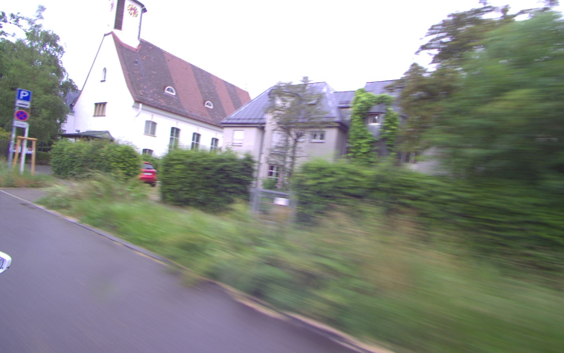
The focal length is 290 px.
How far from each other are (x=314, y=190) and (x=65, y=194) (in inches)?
284

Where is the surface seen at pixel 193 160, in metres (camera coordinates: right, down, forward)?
(-3.37, -0.85, 10.83)

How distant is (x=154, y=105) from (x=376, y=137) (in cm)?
2000

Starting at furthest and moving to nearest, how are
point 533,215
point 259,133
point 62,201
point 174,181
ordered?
point 259,133
point 174,181
point 62,201
point 533,215

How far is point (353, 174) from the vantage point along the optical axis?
774 cm

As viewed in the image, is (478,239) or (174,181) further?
(174,181)

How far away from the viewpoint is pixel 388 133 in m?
17.2

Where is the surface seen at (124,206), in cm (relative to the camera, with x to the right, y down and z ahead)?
(-378, 51, 690)

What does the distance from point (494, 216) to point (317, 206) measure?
3.83 meters

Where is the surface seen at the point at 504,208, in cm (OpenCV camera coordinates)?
(434, 45, 568)

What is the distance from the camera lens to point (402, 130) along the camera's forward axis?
11441 millimetres

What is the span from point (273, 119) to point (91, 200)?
1257 cm

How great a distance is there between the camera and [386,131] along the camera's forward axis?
16926mm

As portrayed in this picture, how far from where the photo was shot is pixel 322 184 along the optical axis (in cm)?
797

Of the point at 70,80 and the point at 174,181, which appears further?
the point at 70,80

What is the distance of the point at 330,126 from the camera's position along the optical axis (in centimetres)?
1968

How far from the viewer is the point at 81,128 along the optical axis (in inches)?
1201

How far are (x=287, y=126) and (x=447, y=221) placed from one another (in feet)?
44.5

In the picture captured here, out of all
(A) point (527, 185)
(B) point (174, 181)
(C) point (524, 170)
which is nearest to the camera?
(A) point (527, 185)

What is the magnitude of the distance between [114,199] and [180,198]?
3.44 metres

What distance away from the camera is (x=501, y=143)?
5.96 meters

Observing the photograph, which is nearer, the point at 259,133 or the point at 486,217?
the point at 486,217

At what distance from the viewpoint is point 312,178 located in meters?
8.11
